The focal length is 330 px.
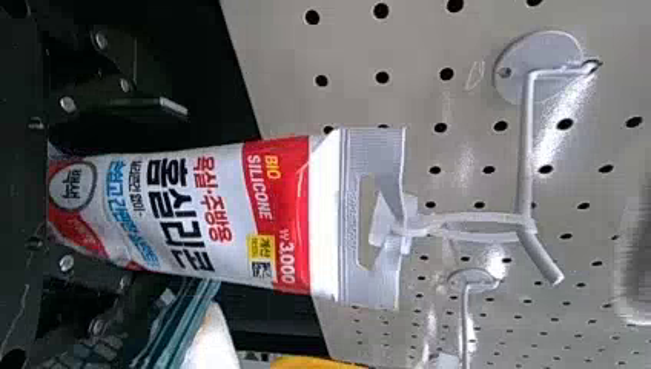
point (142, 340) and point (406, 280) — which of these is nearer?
point (142, 340)

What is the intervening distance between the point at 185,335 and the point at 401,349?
1.029 ft

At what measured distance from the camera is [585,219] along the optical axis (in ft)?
0.65

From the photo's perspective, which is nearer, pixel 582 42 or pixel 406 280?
pixel 582 42

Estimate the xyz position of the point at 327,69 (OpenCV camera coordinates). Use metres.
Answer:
(0.001, -0.054, 0.157)

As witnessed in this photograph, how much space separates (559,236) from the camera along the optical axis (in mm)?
213

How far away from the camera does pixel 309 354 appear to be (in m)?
0.44

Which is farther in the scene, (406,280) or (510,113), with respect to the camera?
(406,280)

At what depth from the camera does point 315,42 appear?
0.490 feet

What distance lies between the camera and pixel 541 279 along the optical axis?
247 mm

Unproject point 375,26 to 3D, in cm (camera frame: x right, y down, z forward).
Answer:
(2.1, -6.7, 14.1)

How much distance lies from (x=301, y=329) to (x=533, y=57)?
40.6 centimetres

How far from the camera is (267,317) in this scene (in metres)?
0.43

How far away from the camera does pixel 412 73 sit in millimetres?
153

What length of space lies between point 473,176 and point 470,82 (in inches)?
2.31

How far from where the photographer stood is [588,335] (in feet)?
0.97

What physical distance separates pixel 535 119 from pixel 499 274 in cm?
13.9
